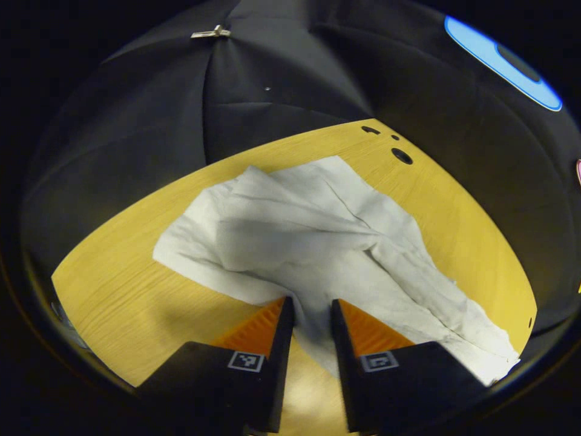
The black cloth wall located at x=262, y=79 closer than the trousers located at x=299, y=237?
No
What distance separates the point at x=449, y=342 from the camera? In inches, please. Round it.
Roughly 4 in
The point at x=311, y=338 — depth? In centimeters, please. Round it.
Roughly 11 cm
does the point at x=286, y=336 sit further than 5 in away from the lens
No
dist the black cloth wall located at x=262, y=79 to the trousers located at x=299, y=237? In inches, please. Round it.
Roughly 21 in
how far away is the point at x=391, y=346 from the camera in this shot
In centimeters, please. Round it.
Roughly 6 cm
